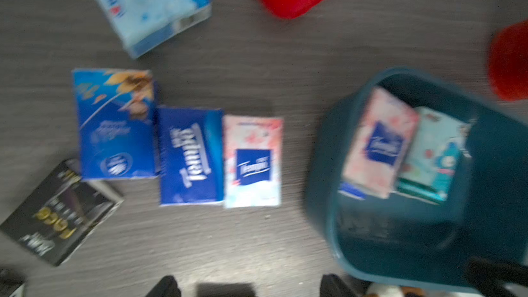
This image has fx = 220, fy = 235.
[request] If the image were mistakenly rotated 180 degrees, which side of centre would the light blue pack land on, right or left? Answer in JSON.
[reply] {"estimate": "right"}
[request] Which side of the light blue pack would you tap to send it away from the middle of the picture, left or right? Answer in JSON.
[reply] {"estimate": "right"}
